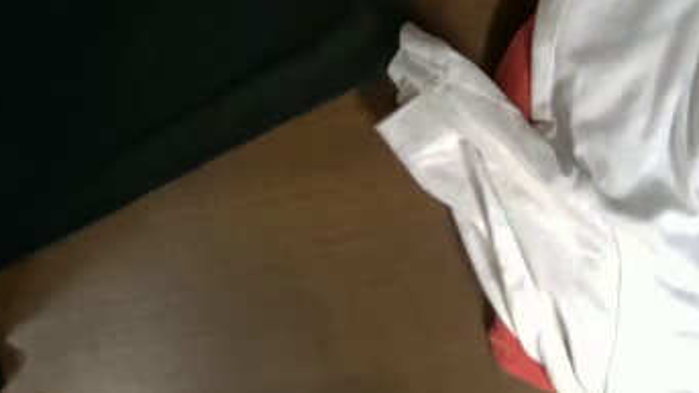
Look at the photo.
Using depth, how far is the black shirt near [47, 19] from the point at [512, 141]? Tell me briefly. roughly 211 mm
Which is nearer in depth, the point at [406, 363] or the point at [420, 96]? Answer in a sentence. That's the point at [420, 96].
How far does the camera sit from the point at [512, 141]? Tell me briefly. Close to 259 mm.
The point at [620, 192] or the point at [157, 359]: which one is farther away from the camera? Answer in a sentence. The more distant is the point at [157, 359].
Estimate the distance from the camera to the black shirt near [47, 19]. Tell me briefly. 301 mm or so.
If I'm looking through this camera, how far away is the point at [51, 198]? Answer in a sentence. It's 343 mm away.
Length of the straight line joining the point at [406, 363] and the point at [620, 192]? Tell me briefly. Roughly 153 mm in a straight line.
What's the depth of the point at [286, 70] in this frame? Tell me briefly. 294 mm, roughly.
